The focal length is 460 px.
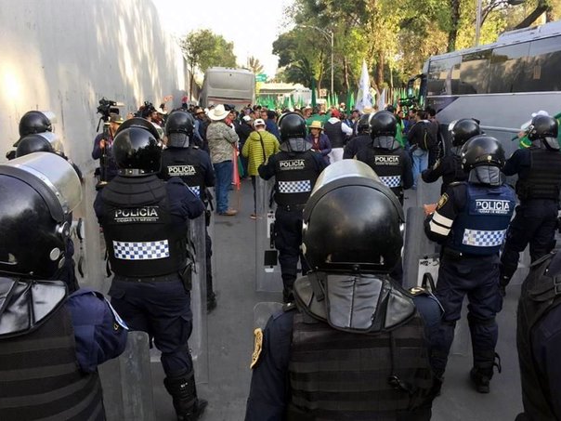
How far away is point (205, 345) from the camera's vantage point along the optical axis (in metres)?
3.89

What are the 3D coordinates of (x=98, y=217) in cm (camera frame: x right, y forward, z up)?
(-117, 299, -4)

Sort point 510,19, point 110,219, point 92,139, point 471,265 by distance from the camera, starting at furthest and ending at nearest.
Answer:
point 510,19
point 92,139
point 471,265
point 110,219

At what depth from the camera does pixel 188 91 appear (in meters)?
35.2

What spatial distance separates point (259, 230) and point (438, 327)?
12.8ft

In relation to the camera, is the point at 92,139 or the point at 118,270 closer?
the point at 118,270

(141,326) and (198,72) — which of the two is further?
(198,72)

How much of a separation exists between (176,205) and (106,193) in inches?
17.9

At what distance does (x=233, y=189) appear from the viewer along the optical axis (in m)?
11.4

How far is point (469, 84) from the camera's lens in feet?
47.7

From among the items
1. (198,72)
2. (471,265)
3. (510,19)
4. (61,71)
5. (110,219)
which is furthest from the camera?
(198,72)

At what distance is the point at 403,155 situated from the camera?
214 inches

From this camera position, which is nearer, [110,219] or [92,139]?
[110,219]

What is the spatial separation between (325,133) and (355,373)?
9.34m

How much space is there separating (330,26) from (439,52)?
9.41 meters

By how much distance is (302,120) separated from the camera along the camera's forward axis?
202 inches

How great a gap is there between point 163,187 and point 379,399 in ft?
6.59

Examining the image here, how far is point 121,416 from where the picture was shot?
2.11 m

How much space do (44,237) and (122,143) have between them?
149 centimetres

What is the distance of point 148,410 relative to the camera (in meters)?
2.08

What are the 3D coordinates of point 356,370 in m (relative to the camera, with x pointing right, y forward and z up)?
(0.24, 1.46, -0.51)

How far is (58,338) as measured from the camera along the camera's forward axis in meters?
1.58

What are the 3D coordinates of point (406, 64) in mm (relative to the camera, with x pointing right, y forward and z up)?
(9460, 34513, 10957)
